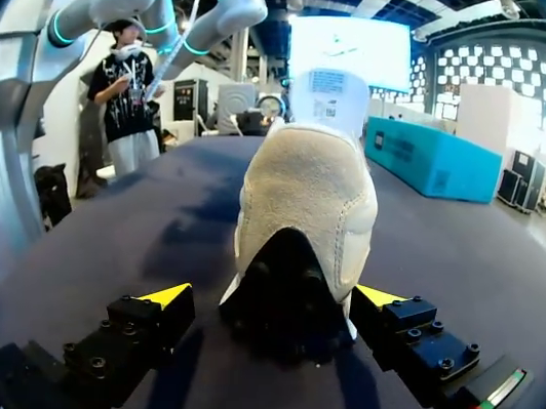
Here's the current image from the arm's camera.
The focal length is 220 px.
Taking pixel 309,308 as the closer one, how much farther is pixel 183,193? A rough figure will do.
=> approx. 231 mm
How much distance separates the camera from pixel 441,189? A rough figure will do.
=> approx. 359 mm
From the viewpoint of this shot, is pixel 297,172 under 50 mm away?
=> no
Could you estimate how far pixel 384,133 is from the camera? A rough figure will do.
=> approx. 535 mm
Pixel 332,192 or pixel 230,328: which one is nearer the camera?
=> pixel 332,192
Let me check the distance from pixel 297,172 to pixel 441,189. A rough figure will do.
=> approx. 455 mm
